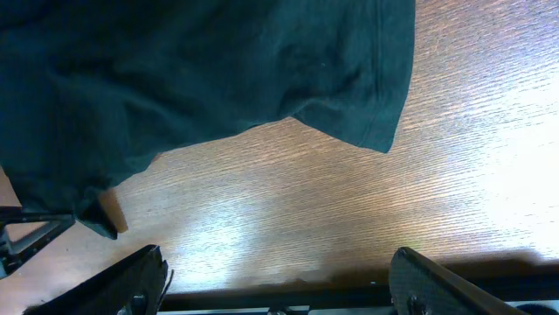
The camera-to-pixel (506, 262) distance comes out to 0.218 m.
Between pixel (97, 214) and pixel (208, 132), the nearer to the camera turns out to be pixel (208, 132).
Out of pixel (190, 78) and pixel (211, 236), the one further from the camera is pixel (211, 236).
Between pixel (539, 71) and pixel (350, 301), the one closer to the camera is pixel (539, 71).
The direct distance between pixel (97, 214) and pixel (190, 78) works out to 0.231 m.
